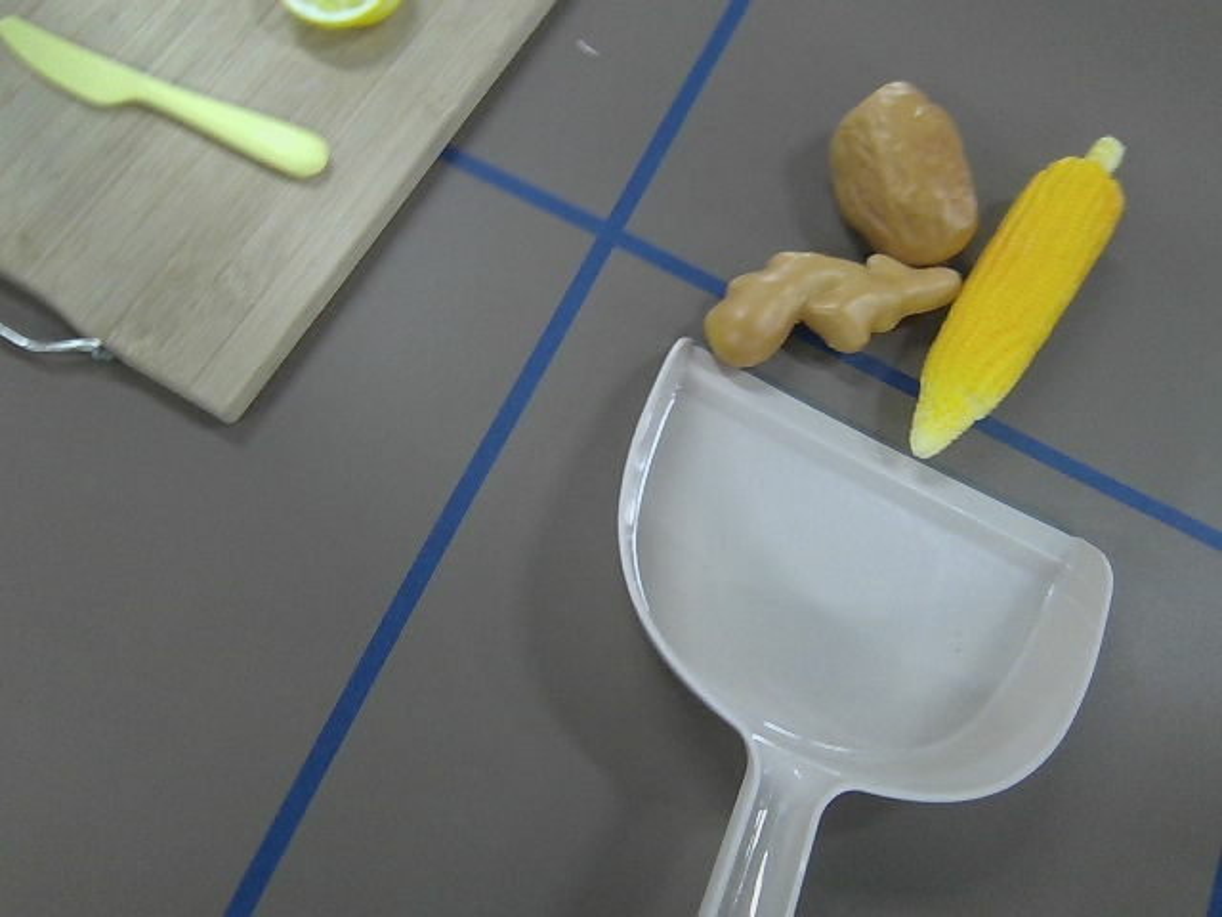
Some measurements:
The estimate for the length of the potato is 3.5 inches.
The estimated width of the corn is 1.8 inches.
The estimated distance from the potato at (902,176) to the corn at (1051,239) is 3.1 inches.
